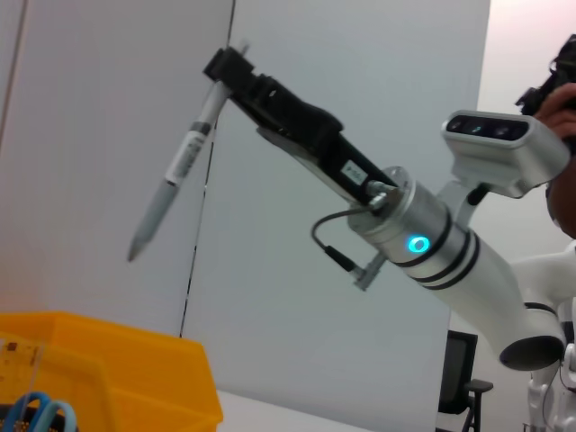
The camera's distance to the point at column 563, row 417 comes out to 61.7 in.
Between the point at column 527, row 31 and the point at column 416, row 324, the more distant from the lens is the point at column 527, row 31.
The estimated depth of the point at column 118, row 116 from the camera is 26.3 in.
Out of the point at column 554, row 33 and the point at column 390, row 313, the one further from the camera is the point at column 554, row 33.
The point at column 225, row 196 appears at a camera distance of 34.9 in.
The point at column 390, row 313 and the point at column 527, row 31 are 83.2 in apart.
